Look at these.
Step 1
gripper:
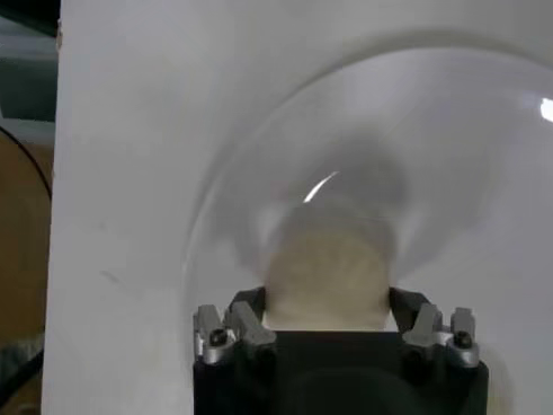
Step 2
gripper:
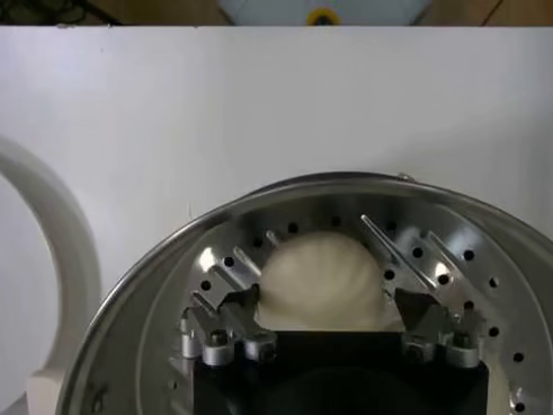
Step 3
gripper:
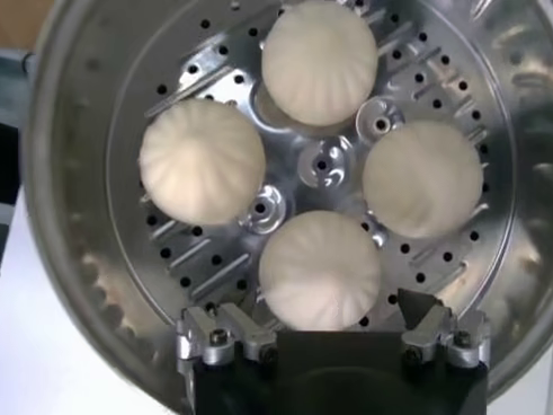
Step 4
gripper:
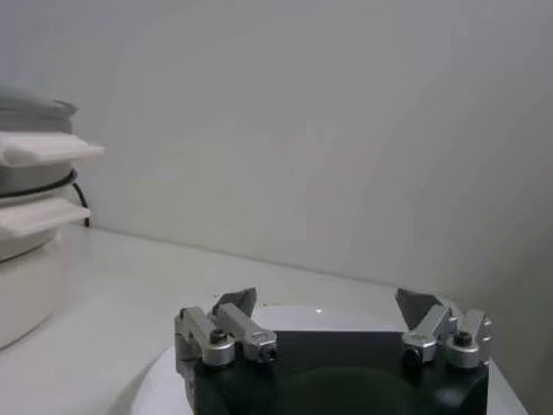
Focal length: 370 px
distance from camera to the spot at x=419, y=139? around 22.4 inches
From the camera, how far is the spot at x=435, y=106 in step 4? around 21.8 inches
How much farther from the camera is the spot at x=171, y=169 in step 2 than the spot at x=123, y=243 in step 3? 6.2 inches
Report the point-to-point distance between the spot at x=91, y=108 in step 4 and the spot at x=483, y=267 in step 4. around 27.9 inches
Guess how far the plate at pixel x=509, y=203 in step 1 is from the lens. around 9.0 inches
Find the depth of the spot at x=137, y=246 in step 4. around 25.2 inches
